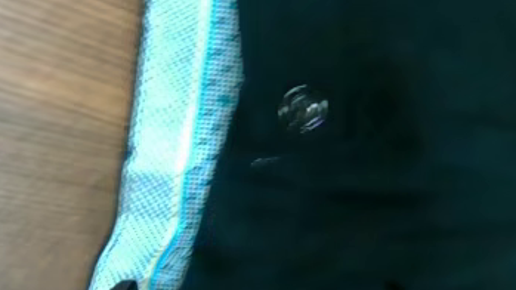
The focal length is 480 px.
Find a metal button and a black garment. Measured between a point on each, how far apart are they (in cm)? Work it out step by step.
Metal button: at (303, 105), depth ≈ 17.7 cm
Black garment: at (494, 5), depth ≈ 19.2 cm
Offset across the image ≈ 8.9 cm
Depth offset = 19.2 - 17.7 = 1.5 cm
Straight-line distance = √(offset across the image² + depth offset²) = √(8.9² + 1.5²) = 9.0 cm
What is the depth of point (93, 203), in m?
0.160
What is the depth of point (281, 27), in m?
0.167
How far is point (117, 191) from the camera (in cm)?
16.1
